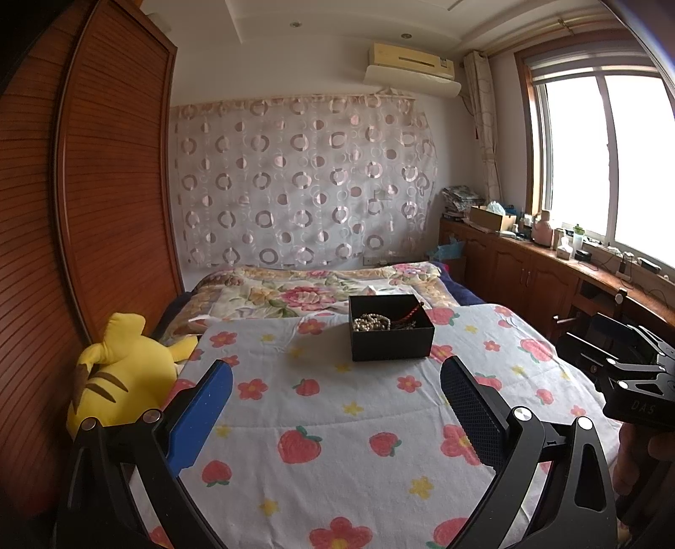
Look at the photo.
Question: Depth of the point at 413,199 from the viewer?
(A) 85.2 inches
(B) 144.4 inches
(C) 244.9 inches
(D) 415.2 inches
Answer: A

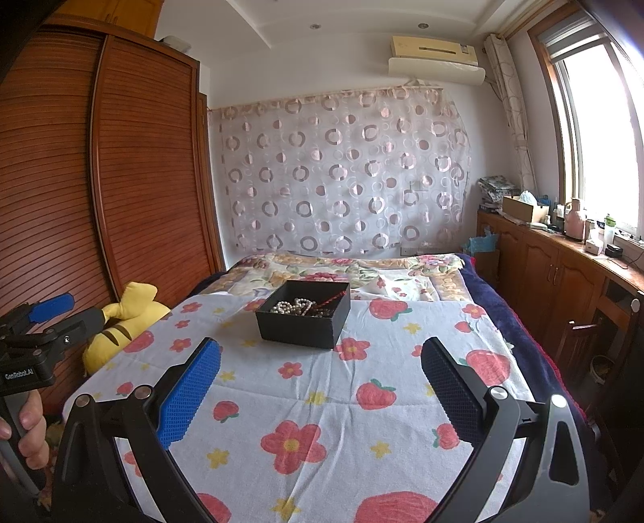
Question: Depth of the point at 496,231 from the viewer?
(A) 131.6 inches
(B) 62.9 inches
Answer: B

